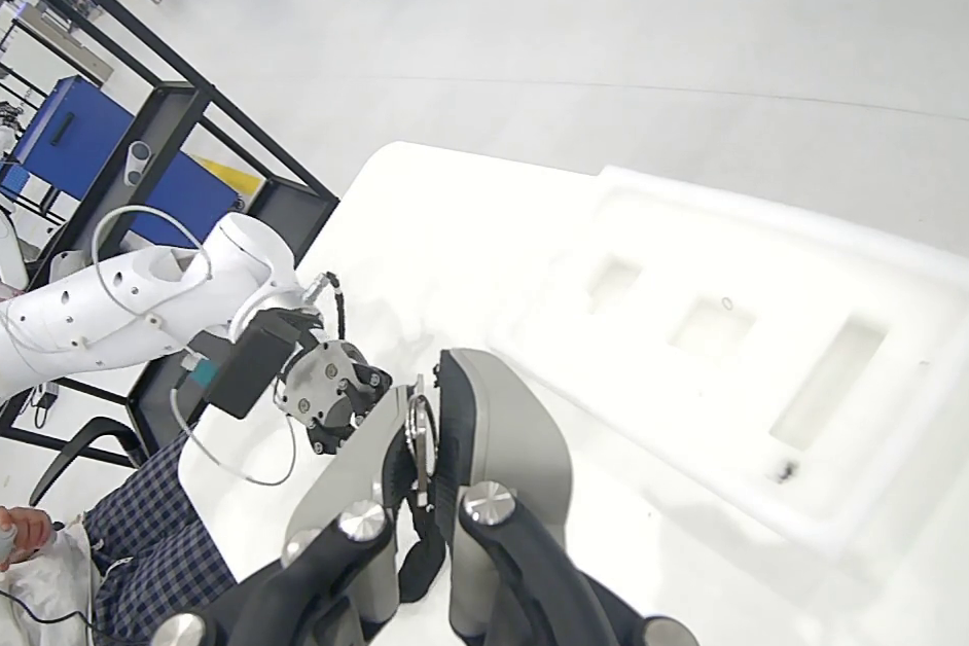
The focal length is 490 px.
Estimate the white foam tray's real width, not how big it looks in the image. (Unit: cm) about 21.1 centimetres
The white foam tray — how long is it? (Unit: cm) about 30.2 centimetres
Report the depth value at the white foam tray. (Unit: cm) about 33.7 centimetres
